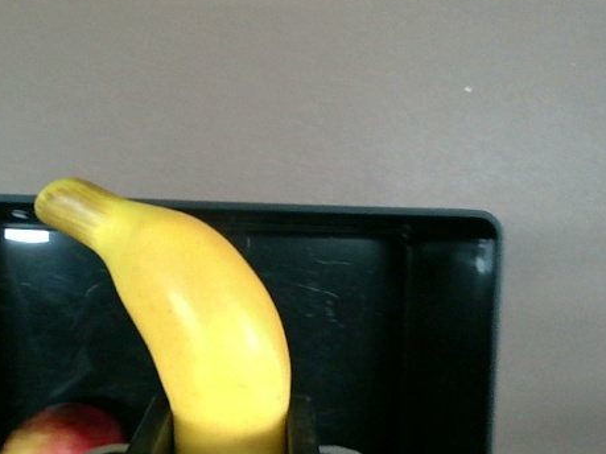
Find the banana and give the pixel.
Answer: (206, 349)
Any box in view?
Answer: yes
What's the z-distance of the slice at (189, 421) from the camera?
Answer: slice not found
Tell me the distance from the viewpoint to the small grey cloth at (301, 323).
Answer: can't see any small grey cloth
